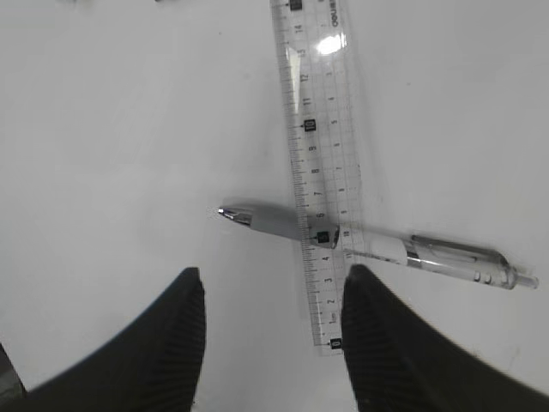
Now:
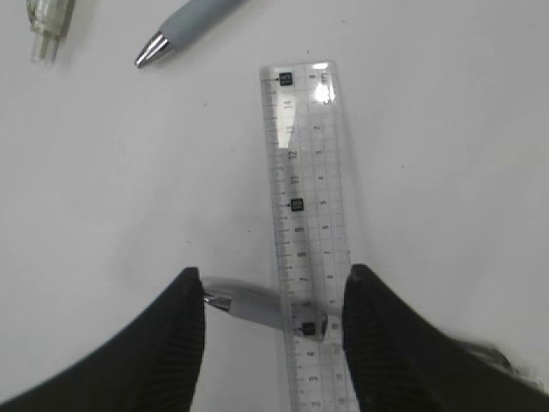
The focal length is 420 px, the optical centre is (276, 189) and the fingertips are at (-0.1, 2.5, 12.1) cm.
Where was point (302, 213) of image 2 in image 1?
[314, 133]
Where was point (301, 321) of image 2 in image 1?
[316, 230]
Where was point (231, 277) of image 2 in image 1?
[250, 195]
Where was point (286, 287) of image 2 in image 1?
[302, 201]
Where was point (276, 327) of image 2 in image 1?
[293, 237]
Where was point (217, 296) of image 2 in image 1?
[239, 213]
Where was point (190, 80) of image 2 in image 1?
[204, 10]
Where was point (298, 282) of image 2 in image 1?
[312, 196]
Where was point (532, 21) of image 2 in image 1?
out of view
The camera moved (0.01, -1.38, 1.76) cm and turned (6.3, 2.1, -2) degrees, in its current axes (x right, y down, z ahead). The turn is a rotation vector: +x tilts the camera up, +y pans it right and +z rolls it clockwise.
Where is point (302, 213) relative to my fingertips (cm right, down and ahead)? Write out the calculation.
In image 1: (314, 133)
Lens distortion: small
Without the rotation = (314, 133) rotated by (-6.3, -2.1, 2) degrees = (299, 181)
Parallax in y = 181 − 213 = -32 px
Pixels from centre = 181 − 189 = -8 px
Depth = (focal length × move down − pixels from centre × move ahead) / parallax = (420 × (-1.38) − (-8) × 1.76) / (-32) = (-579.6 − (-14.08)) / (-32) = -565.52 / (-32) = 17.7 cm
Right of the camera = (x − centre x) × depth / focal length = (302 − 276) × 17.7 / 420 = 1.1 cm
Down from the camera = (y − centre y) × depth / focal length = (213 − 189) × 17.7 / 420 = 1.0 cm
Offset = (right, down, depth) − fingertips = (1.1, 1.0, 17.7) − (-0.1, 2.5, 12.1) = (1.2, -1.5, 5.6) cm
Between the fingers? no
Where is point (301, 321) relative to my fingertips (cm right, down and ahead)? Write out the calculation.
In image 1: (316, 230)
Lens distortion: small
Without the rotation = (316, 230) rotated by (-6.3, -2.1, 2) degrees = (299, 278)
Parallax in y = 278 − 321 = -43 px
Pixels from centre = 278 − 189 = 89 px
Depth = (focal length × move down − pixels from centre × move ahead) / parallax = (420 × (-1.38) − 89 × 1.76) / (-43) = (-579.6 − 156.64) / (-43) = -736.24 / (-43) = 17.1 cm
Right of the camera = (x − centre x) × depth / focal length = (301 − 276) × 17.1 / 420 = 1.0 cm
Down from the camera = (y − centre y) × depth / focal length = (321 − 189) × 17.1 / 420 = 5.4 cm
Offset = (right, down, depth) − fingertips = (1.0, 5.4, 17.1) − (-0.1, 2.5, 12.1) = (1.1, 2.9, 5.0) cm
Between the fingers? no
